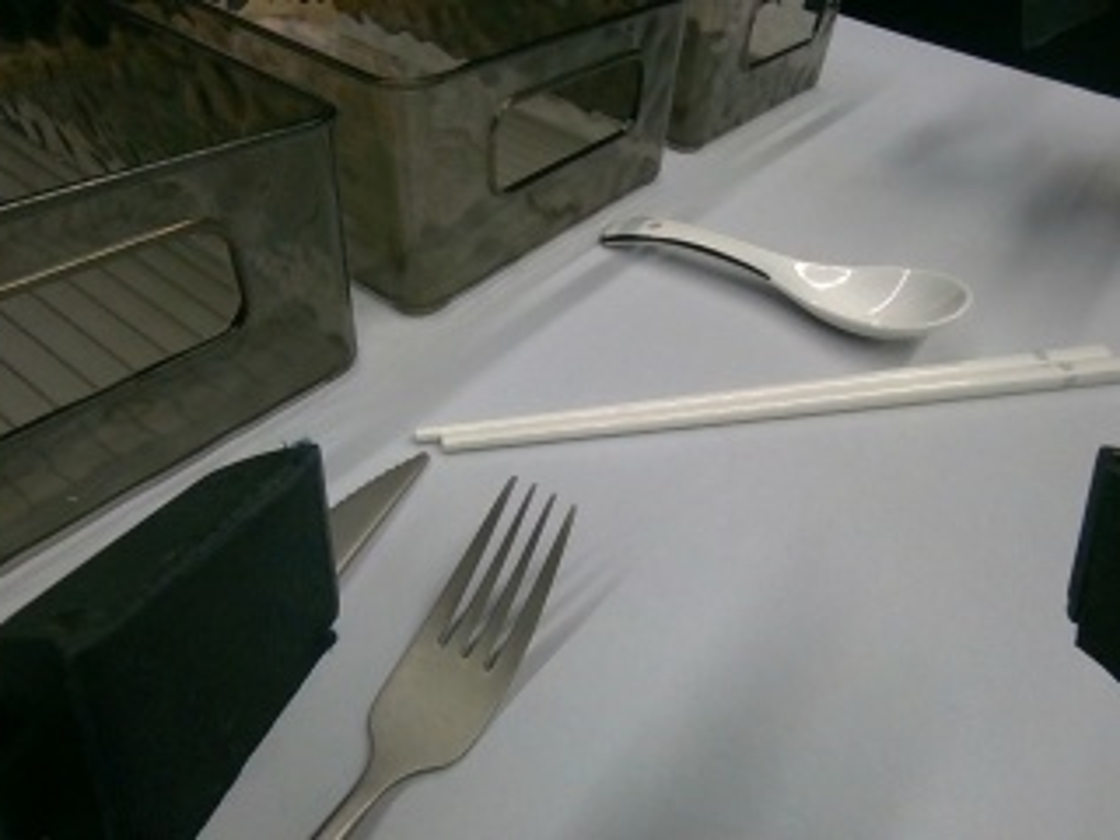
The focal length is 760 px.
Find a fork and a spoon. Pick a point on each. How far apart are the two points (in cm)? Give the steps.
Fork: pixel (446, 691), depth: about 16.1 cm
Spoon: pixel (887, 302), depth: about 27.6 cm
Gap across the image: about 16.6 cm
Depth gap = 27.6 - 16.1 = 11.5 cm
Distance = sqrt(gap across the image^2 + depth gap^2) = sqrt(16.6^2 + 11.5^2) = 20.2 cm
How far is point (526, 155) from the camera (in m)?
0.334
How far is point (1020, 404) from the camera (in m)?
0.259
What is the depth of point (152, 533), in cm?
6.6
